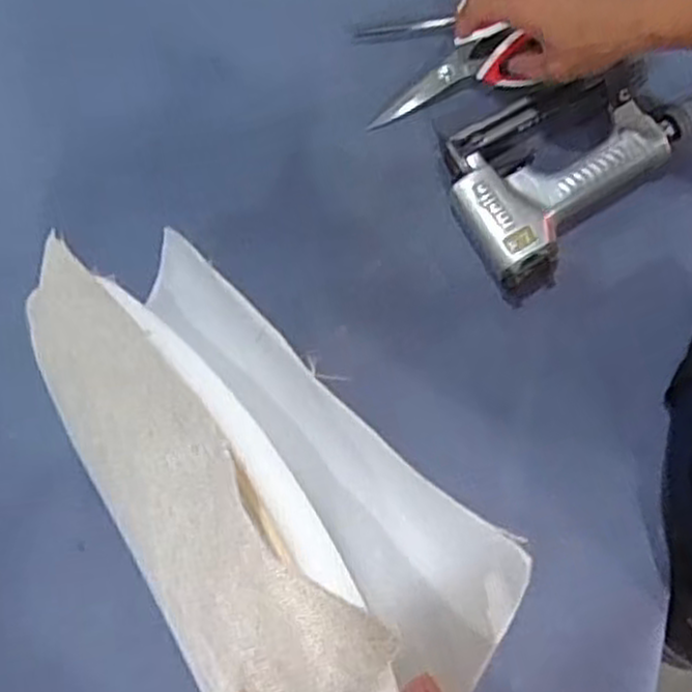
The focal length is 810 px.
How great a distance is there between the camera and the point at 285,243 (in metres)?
0.652

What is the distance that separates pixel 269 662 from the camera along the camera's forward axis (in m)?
0.269

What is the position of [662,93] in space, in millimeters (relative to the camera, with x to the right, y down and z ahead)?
(267, -213, 649)

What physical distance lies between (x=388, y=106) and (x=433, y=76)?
0.043 meters

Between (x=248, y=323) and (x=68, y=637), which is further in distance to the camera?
(x=68, y=637)

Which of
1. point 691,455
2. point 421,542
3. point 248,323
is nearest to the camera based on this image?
point 421,542

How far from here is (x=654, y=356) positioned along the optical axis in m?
0.638

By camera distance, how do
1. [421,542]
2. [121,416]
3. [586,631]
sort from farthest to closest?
[586,631] → [121,416] → [421,542]

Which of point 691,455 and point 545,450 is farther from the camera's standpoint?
point 545,450

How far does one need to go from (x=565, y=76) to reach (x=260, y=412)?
0.322m

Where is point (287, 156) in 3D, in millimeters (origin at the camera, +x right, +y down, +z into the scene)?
(-47, -155, 667)

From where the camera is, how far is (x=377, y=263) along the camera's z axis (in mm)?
644

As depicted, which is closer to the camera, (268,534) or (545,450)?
(268,534)

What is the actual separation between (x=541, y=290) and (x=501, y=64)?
0.181 m

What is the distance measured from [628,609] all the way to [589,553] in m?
0.050

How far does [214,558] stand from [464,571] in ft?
0.296

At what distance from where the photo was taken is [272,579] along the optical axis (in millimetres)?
262

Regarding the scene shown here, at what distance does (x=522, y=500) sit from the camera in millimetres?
615

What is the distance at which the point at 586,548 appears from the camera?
2.014ft

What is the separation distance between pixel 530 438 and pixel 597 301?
12.0cm

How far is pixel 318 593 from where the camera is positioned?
0.255 meters

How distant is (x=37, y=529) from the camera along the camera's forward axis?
64.6 cm

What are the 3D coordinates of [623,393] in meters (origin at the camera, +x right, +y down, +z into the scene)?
(0.223, 0.038, 0.633)
